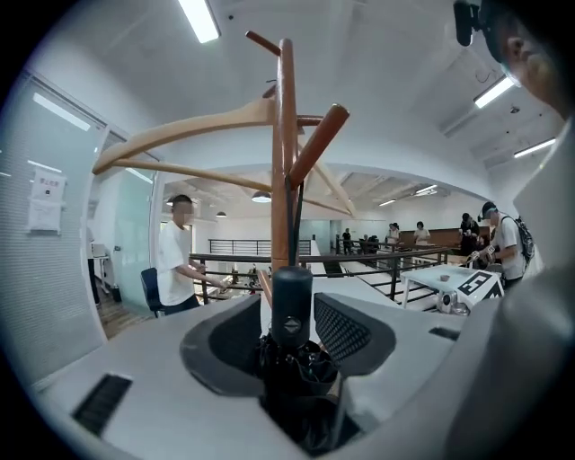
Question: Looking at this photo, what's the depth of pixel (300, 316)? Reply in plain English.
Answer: From the lens, pixel (300, 316) is about 3.9 inches away.

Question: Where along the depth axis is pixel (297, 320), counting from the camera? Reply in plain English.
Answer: Relative to the camera, pixel (297, 320) sits at a depth of 3.9 inches.

